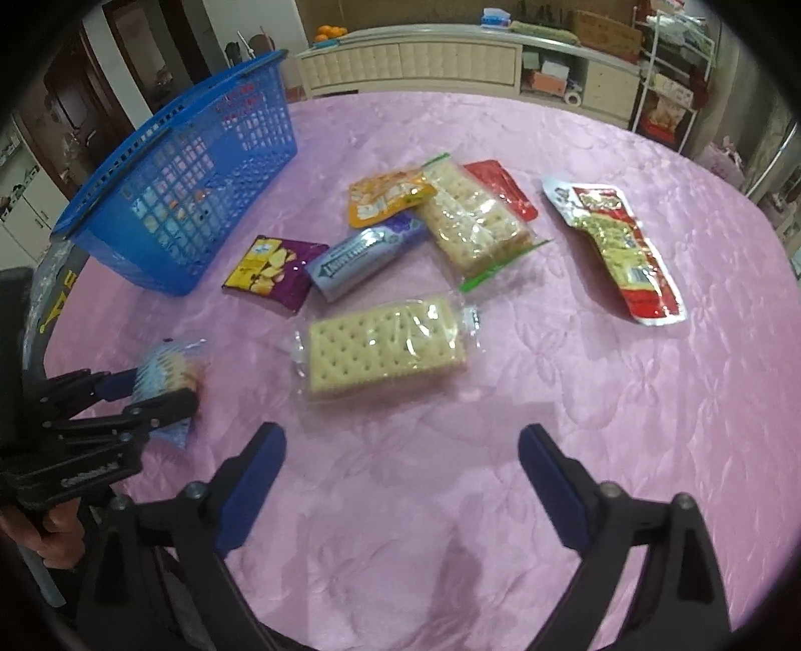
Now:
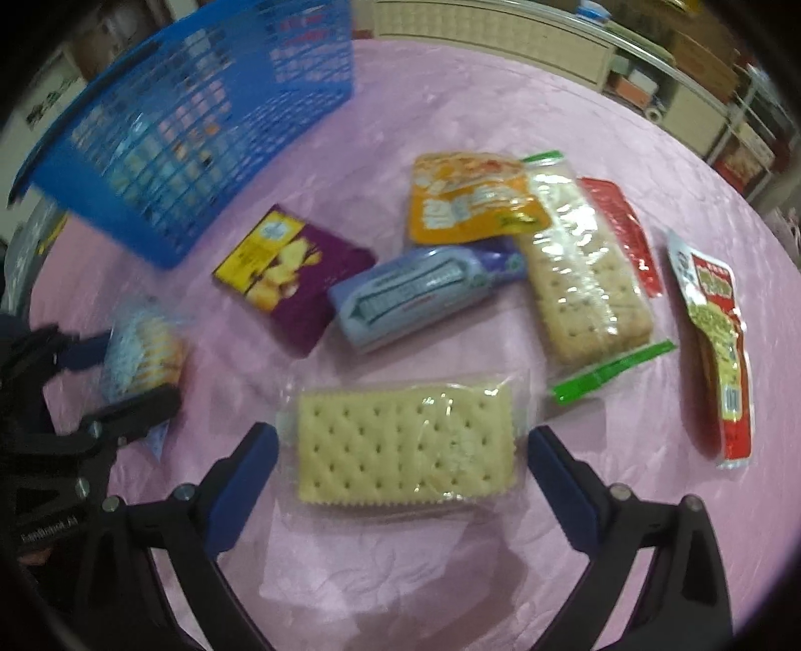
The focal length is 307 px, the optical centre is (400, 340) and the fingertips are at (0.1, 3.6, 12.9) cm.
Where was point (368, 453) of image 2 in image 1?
[358, 349]
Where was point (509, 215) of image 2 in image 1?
[411, 197]
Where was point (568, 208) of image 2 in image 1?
[452, 184]
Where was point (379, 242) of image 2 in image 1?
[333, 239]
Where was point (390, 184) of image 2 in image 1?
[335, 204]
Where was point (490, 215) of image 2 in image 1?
[398, 201]
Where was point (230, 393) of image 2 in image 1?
[246, 354]
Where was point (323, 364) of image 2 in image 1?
[308, 317]
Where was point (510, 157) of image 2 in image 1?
[413, 166]
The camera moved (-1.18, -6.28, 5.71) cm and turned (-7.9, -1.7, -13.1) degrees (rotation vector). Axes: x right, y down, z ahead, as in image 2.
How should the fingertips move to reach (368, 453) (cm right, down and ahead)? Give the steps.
In image 1: (358, 349)
Lens distortion: small
With the camera's turn undone = (358, 349) rotated by (7.9, 1.7, 13.1) degrees = (371, 298)
Disparity in y = 298 − 453 = -155 px
Pixels from centre = 298 − 340 = -42 px
Depth = (focal length × move down − pixels from centre × move ahead) ÷ disparity = (307 × (-6.28) − (-42) × 5.71) ÷ (-155) = (-1927.96 − (-239.82)) ÷ (-155) = -1688.14 ÷ (-155) = 10.9 cm
Right of the camera ≈ -1.2 cm
Down from the camera ≈ 4.2 cm
From the fingertips = (right, down, depth) − fingertips = (-1.2, 4.2, 10.9) − (0.1, 3.6, 12.9) = (-1.3, 0.6, -2.0) cm
Is that point where the fingertips would close? yes
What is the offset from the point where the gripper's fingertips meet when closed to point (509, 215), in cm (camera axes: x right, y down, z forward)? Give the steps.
In image 1: (411, 197)
Lens distortion: large, but it has little effect on this depth
With the camera's turn undone = (411, 197) rotated by (7.9, 1.7, 13.1) degrees = (461, 149)
Disparity in y = 149 − 215 = -66 px
Pixels from centre = 149 − 340 = -191 px
Depth = (focal length × move down − pixels from centre × move ahead) ÷ disparity = (307 × (-6.28) − (-191) × 5.71) ÷ (-66) = (-1927.96 − (-1090.61)) ÷ (-66) = -837.35 ÷ (-66) = 12.7 cm
Right of the camera ≈ 5.0 cm
Down from the camera ≈ -5.8 cm
From the fingertips = (right, down, depth) − fingertips = (5.0, -5.8, 12.7) − (0.1, 3.6, 12.9) = (4.9, -9.4, -0.2) cm
Is that point where the fingertips would close? no
